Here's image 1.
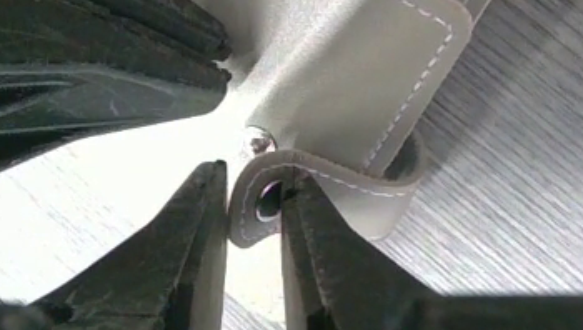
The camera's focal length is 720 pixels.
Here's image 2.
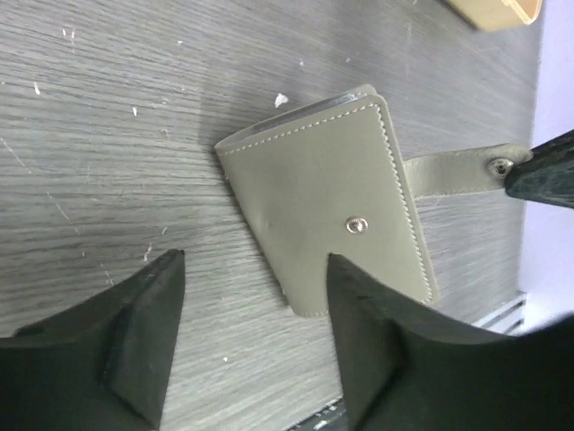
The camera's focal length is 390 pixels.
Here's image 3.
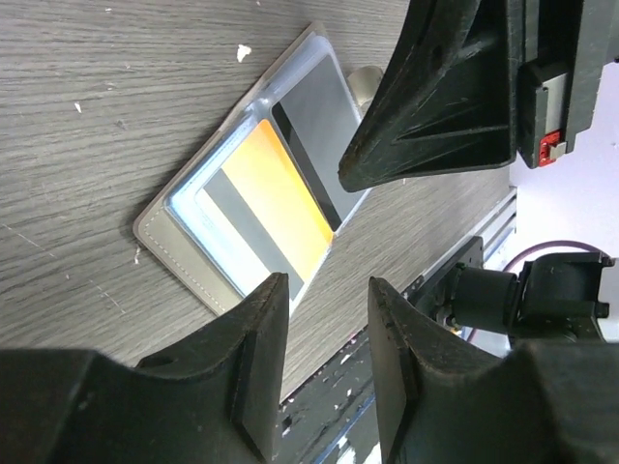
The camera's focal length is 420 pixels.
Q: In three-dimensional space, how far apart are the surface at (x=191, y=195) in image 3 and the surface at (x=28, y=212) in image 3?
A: Around 0.054 m.
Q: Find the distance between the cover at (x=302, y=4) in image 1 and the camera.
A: Around 0.127 m.
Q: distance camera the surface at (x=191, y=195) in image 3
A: Around 0.170 m.
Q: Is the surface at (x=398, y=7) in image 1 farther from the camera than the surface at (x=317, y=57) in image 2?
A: No.
